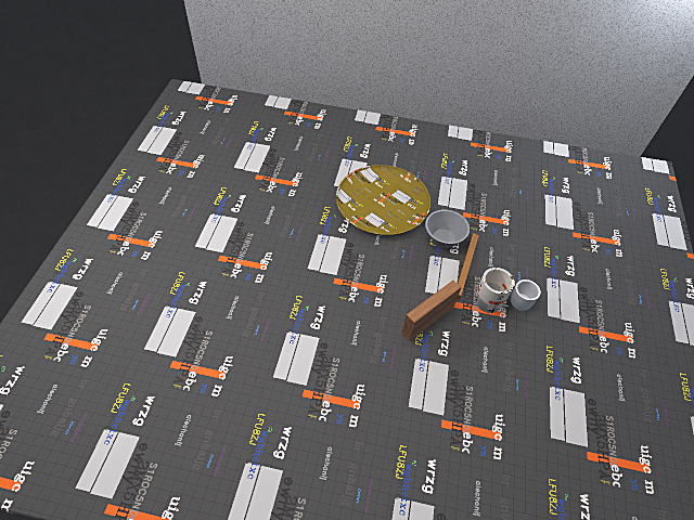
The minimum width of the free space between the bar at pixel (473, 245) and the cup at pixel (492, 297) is 0.9 in.
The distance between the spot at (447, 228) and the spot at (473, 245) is 2.6 in.
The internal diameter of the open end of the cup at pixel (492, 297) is 1.8 in.
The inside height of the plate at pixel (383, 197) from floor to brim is 0.5 in.
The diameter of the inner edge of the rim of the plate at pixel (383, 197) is 7.3 in.
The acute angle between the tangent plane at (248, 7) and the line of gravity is 0°.
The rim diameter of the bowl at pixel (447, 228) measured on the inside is 3.0 in.
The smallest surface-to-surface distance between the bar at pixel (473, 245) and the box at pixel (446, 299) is 0.5 in.
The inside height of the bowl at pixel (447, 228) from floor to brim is 1.4 in.
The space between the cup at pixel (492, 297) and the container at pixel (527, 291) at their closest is 0.5 in.
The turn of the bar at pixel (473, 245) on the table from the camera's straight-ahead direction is 18°.
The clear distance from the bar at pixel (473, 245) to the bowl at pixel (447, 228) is 0.6 in.
